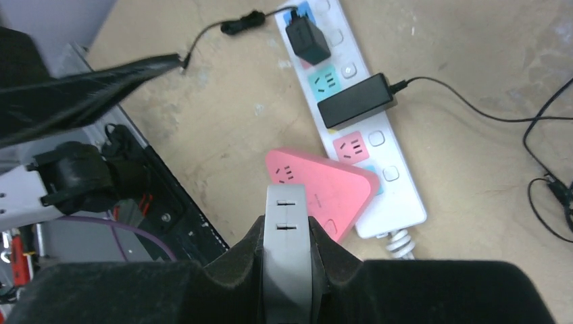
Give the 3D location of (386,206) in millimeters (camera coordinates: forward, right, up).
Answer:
(326, 106, -45)

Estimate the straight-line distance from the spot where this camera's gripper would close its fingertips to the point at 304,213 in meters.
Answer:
0.033

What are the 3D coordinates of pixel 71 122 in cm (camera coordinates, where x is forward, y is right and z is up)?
(15.7, -12.0, 2.4)

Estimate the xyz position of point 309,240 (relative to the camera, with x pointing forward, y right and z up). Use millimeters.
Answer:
(100, 6, -25)

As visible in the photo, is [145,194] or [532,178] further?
[145,194]

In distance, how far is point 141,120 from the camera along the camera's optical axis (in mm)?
495

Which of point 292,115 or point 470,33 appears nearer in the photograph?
point 470,33

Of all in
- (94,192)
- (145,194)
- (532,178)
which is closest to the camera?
(532,178)

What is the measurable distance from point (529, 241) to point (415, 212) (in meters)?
0.120

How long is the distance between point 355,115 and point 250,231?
8.25 inches

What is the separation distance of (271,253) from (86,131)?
593mm

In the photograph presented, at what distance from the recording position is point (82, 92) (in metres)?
0.146

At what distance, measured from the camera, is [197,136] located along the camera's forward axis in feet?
1.488

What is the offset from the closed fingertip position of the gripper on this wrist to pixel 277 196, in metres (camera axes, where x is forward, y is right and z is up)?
(-0.022, -0.004, 0.013)

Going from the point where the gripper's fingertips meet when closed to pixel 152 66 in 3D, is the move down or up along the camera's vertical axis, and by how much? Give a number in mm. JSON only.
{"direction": "up", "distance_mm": 85}

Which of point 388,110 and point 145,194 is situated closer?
point 388,110

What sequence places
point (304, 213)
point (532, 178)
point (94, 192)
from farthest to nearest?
1. point (94, 192)
2. point (532, 178)
3. point (304, 213)

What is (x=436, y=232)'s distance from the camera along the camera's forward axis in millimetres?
336

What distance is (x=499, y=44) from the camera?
0.999 ft

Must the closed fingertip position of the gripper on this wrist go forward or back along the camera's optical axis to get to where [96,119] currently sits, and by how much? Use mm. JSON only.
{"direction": "forward", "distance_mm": 23}

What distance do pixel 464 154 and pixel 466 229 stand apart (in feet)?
0.274

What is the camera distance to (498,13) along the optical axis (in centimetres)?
30.3

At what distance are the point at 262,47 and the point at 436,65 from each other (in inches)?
8.80

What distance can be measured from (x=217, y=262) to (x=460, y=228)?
1.083 ft

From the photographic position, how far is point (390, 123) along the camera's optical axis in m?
0.348

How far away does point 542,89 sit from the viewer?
0.293 meters

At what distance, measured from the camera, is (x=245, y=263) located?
79 millimetres
